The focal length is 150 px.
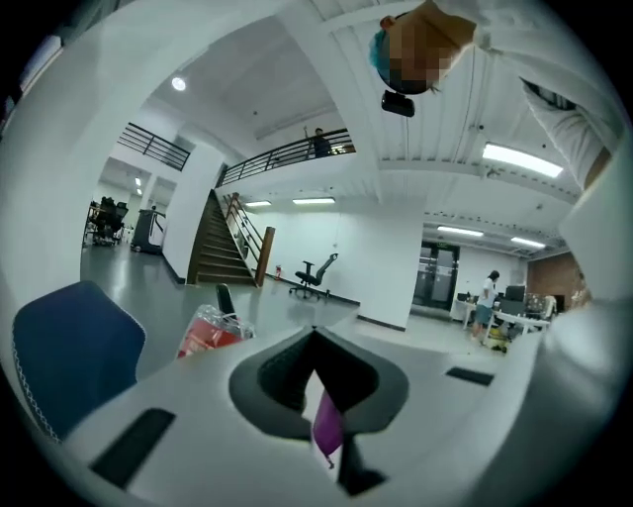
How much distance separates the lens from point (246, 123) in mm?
4544

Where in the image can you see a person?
(488, 296)

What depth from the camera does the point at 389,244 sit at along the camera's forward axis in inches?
114.50

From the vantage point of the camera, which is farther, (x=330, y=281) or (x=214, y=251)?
(x=330, y=281)

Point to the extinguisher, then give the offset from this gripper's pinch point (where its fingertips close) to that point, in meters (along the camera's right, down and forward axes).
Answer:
(278, 272), offset (-1.019, 0.517, 3.918)

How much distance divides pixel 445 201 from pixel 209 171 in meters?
4.37

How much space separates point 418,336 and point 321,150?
4250 mm

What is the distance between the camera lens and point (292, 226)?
13.746 feet

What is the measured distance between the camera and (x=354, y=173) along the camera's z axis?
231.2 centimetres

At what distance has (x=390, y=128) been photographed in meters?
1.43

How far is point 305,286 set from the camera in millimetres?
3074

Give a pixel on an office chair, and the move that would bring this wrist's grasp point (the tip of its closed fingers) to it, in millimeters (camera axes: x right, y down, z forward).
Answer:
[319,273], offset (94, 394, 2942)

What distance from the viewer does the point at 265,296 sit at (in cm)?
228.1

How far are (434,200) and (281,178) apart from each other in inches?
131.03

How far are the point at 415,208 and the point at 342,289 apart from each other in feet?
7.75

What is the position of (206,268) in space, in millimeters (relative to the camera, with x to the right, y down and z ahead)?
(-1788, 274, 2130)

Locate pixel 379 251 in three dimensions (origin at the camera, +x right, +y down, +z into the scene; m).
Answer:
(1.349, -0.025, 2.981)

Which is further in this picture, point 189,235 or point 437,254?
point 437,254

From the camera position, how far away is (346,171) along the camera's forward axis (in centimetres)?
232.1

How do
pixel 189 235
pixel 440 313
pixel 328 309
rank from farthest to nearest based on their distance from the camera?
pixel 440 313 → pixel 328 309 → pixel 189 235
